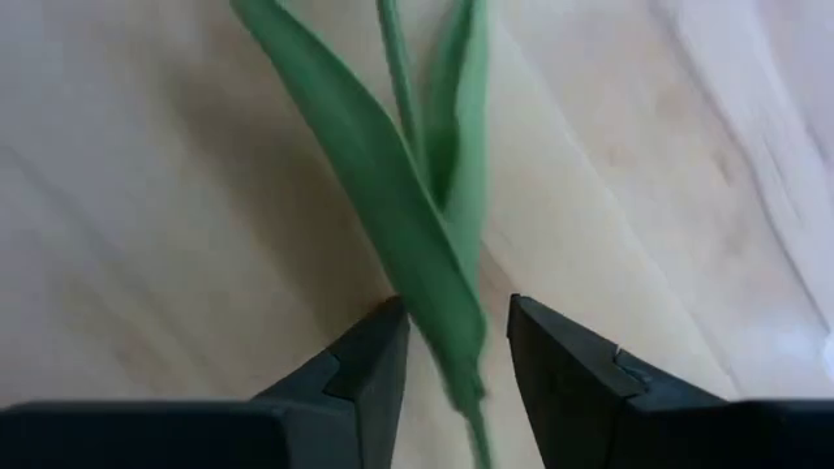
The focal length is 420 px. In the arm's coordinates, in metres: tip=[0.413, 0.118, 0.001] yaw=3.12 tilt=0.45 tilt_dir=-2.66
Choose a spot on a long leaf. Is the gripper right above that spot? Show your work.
Long leaf: pixel (443, 293)
Going straight down, the gripper lands at: (449, 305)
Gap right in the picture ≈ -0.002 m
Gap up in the picture ≈ 0.003 m
Picture right, in the arm's axes = (cos(yaw), sin(yaw)) = (cos(3.12), sin(3.12)) = (-1.000, 0.022)
Picture up, in the arm's axes = (-sin(yaw), cos(yaw)) = (-0.022, -1.000)
Move = gap right × picture right + gap up × picture up = -0.002 × (-1.000, 0.022) + 0.003 × (-0.022, -1.000) = (0.002, -0.003) m
New position = tip + move = (0.413, 0.118) + (0.002, -0.003) = (0.415, 0.115) m
Length of the move = √(0.002² + (-0.003)²) = 0.004 m
Lined up (within 0.02 m)? 0.004 < 0.02, so yes
